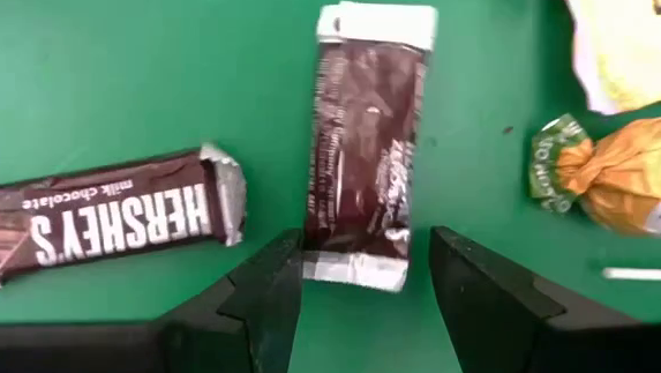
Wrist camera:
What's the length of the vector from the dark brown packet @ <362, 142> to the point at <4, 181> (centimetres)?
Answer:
The distance is about 11.1 cm.
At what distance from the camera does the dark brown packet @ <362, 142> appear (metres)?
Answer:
That's 0.100 m.
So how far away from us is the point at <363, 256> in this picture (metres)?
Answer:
The depth is 0.101 m.
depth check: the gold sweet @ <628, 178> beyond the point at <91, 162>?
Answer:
no
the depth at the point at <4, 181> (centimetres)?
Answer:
Maybe 11.5 cm.
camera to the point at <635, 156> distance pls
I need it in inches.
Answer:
Somewhere near 3.7 in.
